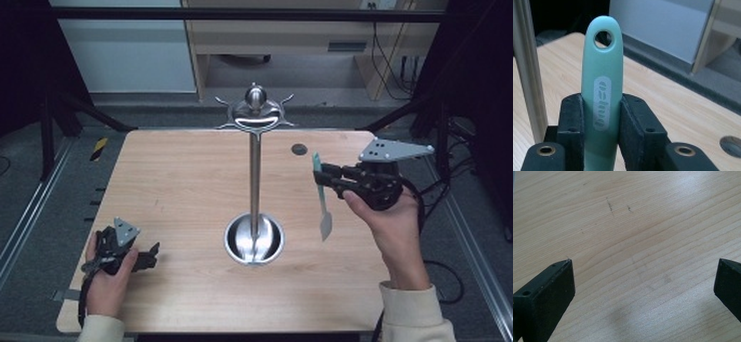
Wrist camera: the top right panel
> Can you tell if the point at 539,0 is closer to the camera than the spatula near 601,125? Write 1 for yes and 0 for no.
0
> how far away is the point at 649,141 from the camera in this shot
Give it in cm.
7.7
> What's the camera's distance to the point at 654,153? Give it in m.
0.078
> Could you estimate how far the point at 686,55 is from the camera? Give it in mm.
1645
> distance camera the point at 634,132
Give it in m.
0.082
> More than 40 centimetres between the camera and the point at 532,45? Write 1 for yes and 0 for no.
0
